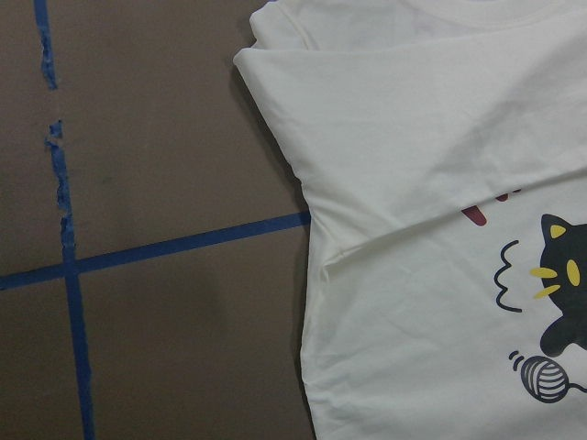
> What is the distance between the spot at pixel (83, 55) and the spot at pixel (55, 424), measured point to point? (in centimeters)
~27.4 cm
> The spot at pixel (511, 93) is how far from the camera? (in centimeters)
~34.6 cm
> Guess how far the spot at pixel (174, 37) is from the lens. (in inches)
~13.7 in
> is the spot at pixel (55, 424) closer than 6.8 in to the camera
No
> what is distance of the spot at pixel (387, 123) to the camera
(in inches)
~13.2 in
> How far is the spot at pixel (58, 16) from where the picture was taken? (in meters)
~0.347 m
